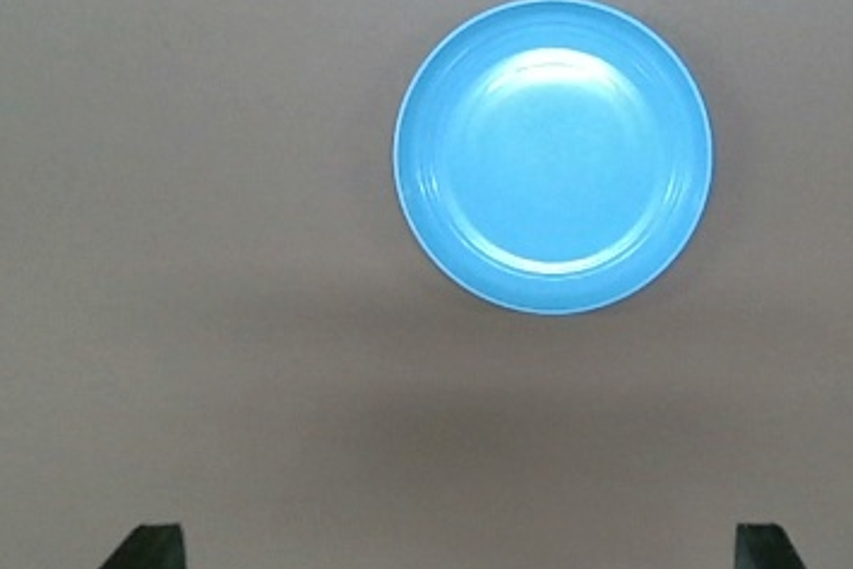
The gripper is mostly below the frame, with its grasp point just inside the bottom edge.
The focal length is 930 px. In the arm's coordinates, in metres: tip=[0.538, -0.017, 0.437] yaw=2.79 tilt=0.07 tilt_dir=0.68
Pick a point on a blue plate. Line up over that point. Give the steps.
Blue plate: pixel (553, 133)
Spot straight below the gripper: (529, 191)
Error right in the picture ~ 0.015 m
Error up in the picture ~ 0.037 m
Picture right, in the arm's axes = (cos(yaw), sin(yaw)) = (cos(2.79), sin(2.79)) = (-0.939, 0.344)
Picture up, in the arm's axes = (-sin(yaw), cos(yaw)) = (-0.344, -0.939)
Move = error right * picture right + error up * picture up = 0.015 * (-0.939, 0.344) + 0.037 * (-0.344, -0.939) = (-0.027, -0.030) m
New position = tip + move = (0.538, -0.017) + (-0.027, -0.030) = (0.511, -0.047) m
Distance to move = sqrt((-0.027)**2 + (-0.030)**2) = 0.040 m
Lined up to begin with (within 0.02 m)? 0.040 >= 0.02, so no
